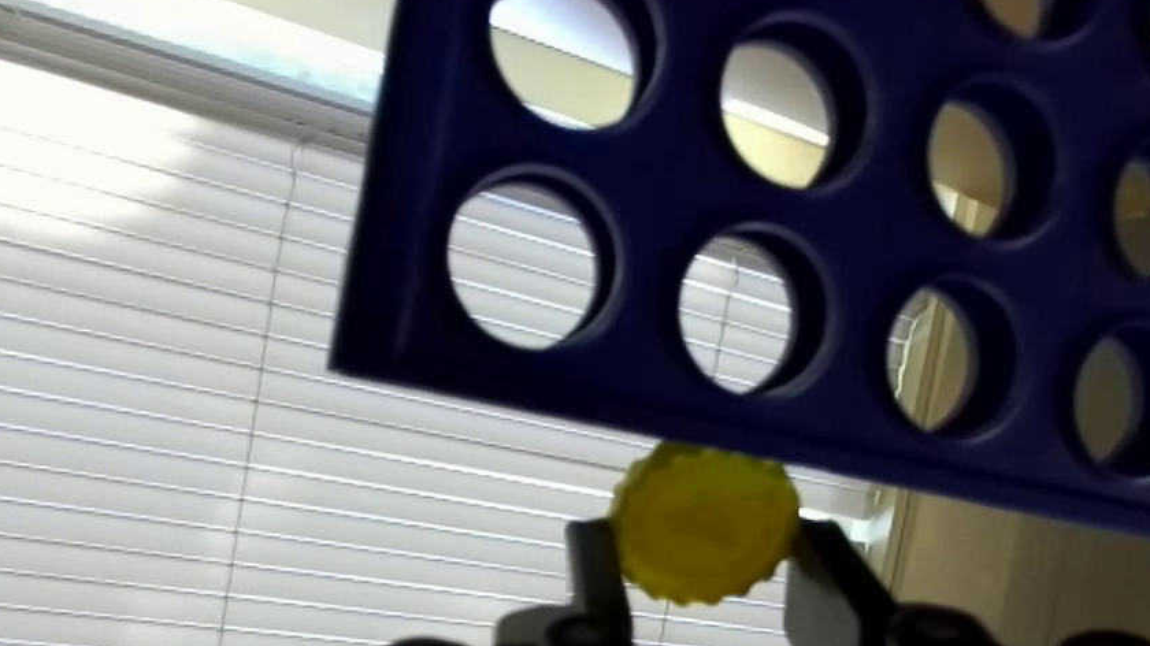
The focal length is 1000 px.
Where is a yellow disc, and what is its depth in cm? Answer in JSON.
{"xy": [708, 524], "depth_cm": 16.3}
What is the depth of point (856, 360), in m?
0.16
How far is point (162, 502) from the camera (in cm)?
63.4
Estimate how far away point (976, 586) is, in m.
0.85
